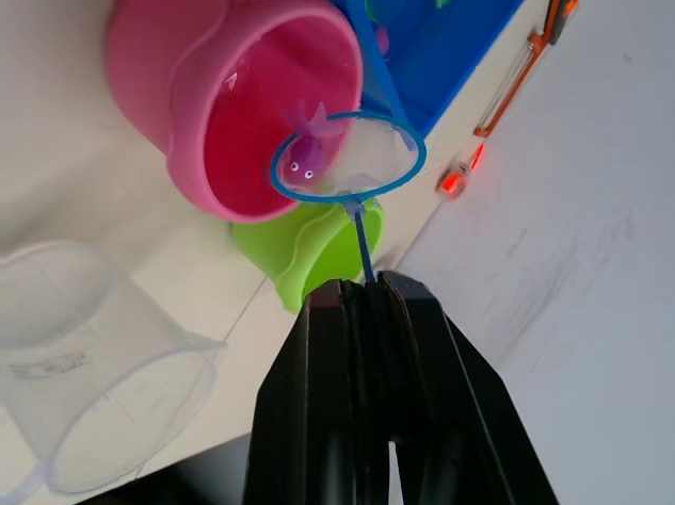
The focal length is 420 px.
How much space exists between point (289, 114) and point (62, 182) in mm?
121

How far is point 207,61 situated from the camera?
144 mm

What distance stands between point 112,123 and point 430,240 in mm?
644

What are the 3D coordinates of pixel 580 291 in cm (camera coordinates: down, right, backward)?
(6.4, 39.7, -67.4)

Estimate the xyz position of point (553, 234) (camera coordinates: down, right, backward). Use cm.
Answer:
(-3.0, 36.8, -70.2)

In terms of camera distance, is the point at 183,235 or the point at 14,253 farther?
the point at 183,235

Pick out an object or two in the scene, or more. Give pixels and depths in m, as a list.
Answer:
- pink fish (306, 153): 0.195 m

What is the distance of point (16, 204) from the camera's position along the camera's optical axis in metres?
0.20

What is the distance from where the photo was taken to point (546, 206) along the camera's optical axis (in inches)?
28.05

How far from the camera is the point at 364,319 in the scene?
0.255 ft

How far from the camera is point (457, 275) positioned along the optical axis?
75.5 cm

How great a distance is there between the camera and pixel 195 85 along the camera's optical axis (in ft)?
0.48

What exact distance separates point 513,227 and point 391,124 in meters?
0.61

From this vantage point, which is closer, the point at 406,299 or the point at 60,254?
the point at 406,299

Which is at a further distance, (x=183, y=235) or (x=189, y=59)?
(x=183, y=235)

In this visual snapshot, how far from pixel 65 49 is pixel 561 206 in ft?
2.38

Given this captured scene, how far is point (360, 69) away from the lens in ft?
0.65

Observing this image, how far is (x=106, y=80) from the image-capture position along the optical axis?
19.6cm
